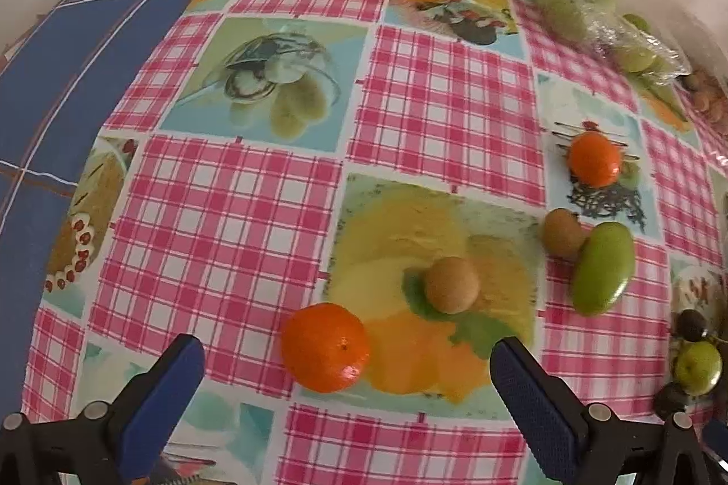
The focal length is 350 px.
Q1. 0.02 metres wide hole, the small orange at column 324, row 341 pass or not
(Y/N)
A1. N

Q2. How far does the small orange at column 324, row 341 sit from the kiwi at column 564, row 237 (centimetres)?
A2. Somewhere around 13.2 centimetres.

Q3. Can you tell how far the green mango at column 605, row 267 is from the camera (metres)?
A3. About 0.138 metres.

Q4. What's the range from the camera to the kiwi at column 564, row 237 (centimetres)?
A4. I'd estimate 15.4 centimetres.

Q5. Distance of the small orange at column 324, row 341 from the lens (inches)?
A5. It's about 4.9 inches away.

